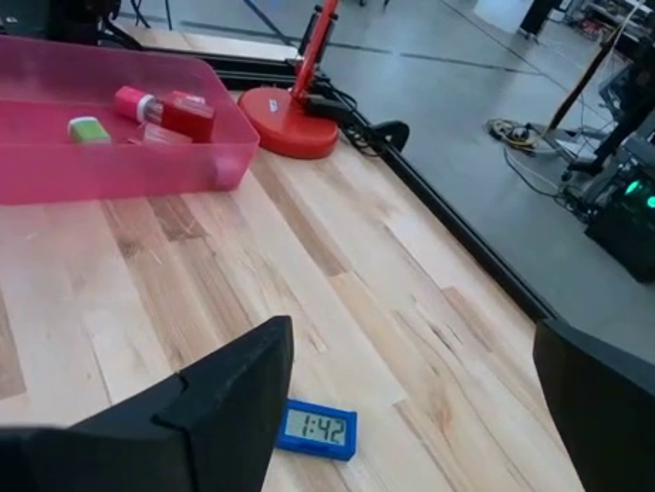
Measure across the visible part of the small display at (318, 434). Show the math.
Actual size ≈ 3.6 cm
Opposite edges: (314, 455), (324, 406)
Size in pixels = sqrt((324 - 314)^2 + (455 - 406)^2) = 50 px
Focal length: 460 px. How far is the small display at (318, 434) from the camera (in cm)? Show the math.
Depth = focal length * actual size / size in pixels = 460 * 3.6 / 50 = 33.1 cm
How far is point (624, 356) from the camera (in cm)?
8.3
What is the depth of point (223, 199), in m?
0.51
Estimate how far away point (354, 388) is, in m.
0.40
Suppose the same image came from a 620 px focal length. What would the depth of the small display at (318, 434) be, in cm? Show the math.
Depth = focal length * actual size / size in pixels = 620 * 3.6 / 50 = 44.6 cm
